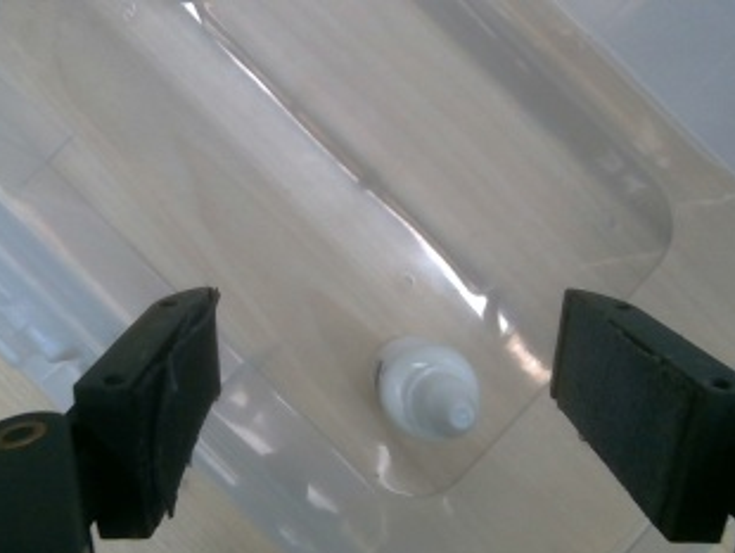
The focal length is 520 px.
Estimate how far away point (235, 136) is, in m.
0.215
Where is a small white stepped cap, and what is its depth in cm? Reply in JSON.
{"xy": [427, 385], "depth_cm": 19.5}
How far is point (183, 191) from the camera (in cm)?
21.4
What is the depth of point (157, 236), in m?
0.212
